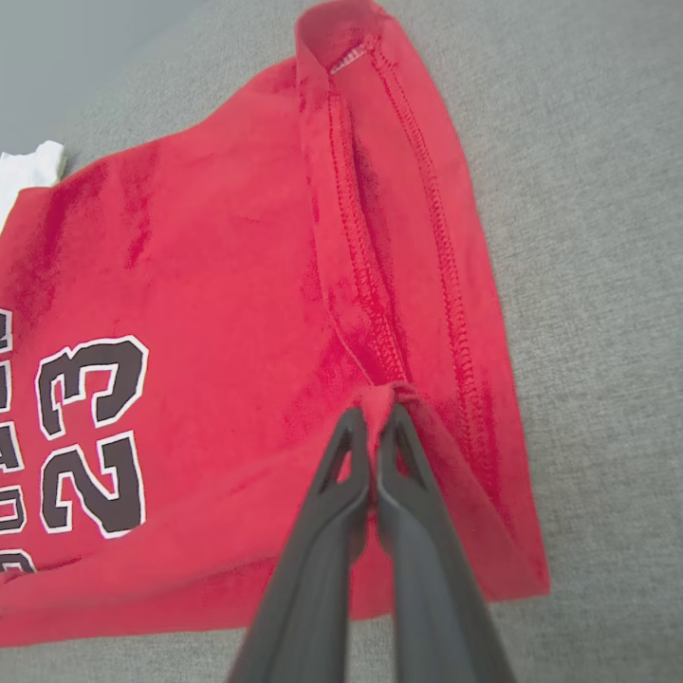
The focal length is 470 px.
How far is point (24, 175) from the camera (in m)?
0.313
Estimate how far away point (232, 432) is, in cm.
17.2
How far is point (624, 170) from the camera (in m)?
0.136
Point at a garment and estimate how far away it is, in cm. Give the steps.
Position in the image: (217, 292)
Opposite edges: (156, 141), (206, 628)
Apparent size = sqrt((206 - 156)^2 + (628 - 141)^2) = 490 px
Real size ≈ 21.2 cm
Depth = focal length * real size / apparent size = 470 * 21.2 / 490 = 20.3 cm
